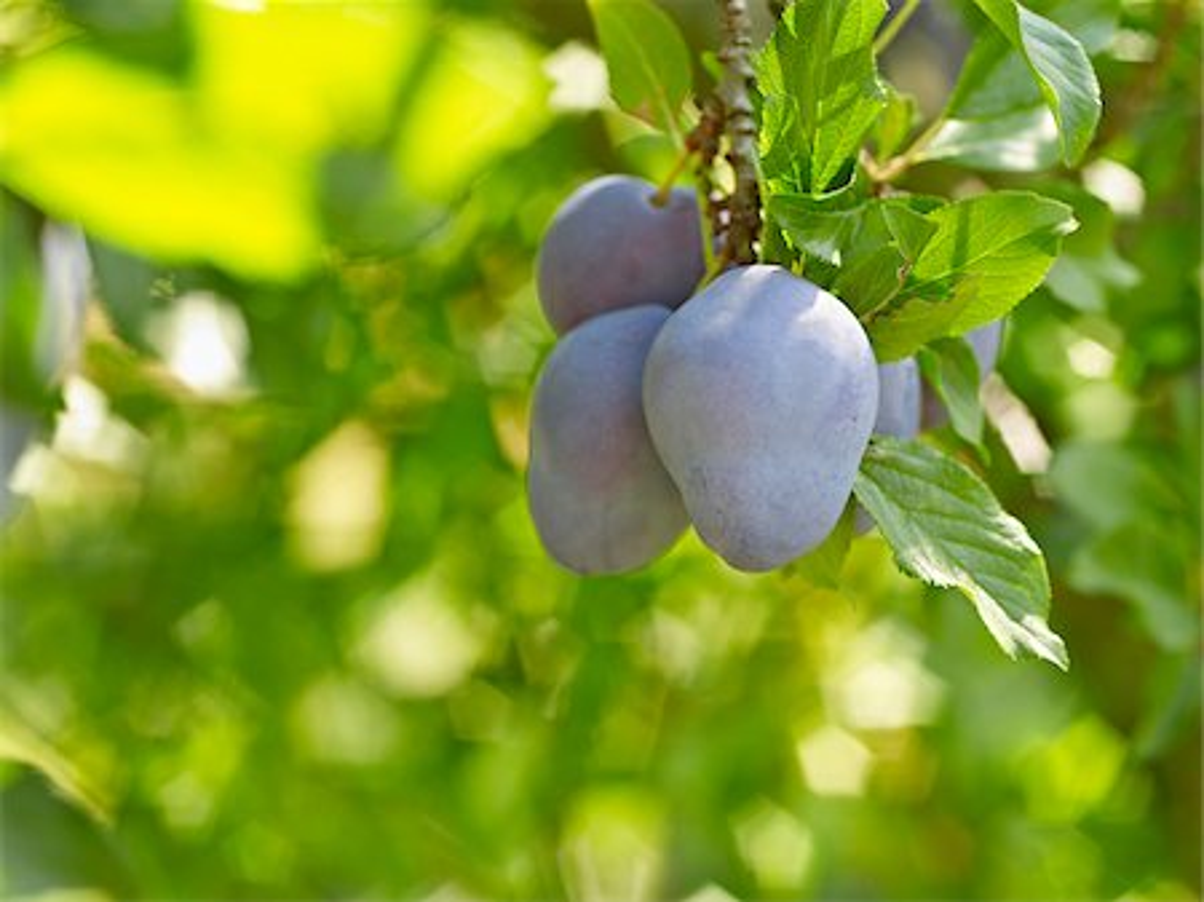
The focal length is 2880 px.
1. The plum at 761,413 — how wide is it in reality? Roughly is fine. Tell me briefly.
About 36mm across.
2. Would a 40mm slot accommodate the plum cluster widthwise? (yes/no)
no
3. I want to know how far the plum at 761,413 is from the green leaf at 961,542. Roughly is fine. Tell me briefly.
approx 44mm
